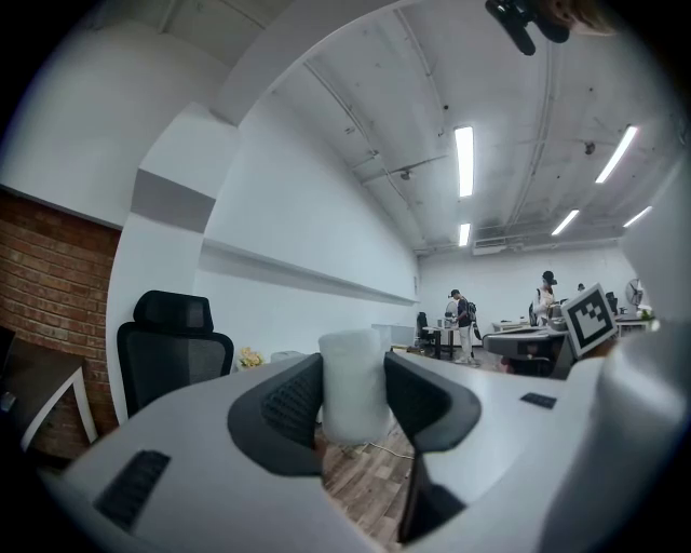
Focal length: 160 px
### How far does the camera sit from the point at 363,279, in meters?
about 2.008 meters

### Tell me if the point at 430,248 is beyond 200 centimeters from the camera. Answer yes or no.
yes

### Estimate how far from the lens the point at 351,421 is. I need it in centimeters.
about 7.4 centimeters

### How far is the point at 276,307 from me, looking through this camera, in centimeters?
about 118.8 centimeters

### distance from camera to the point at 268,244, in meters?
about 1.004 meters

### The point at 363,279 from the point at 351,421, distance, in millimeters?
about 1944 millimeters

